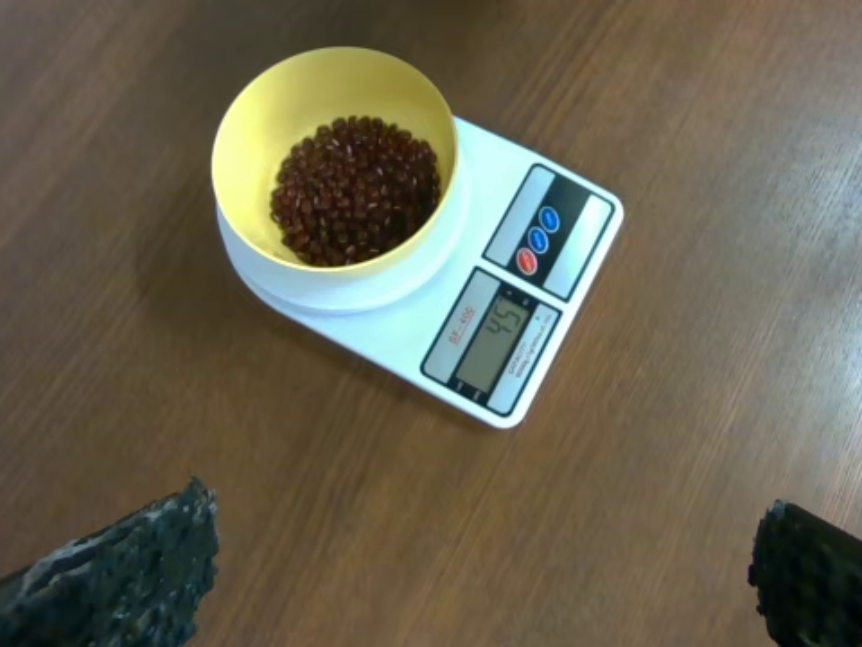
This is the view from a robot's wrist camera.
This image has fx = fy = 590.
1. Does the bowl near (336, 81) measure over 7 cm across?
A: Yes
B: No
A
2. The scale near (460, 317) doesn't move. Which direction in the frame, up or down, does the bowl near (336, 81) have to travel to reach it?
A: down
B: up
A
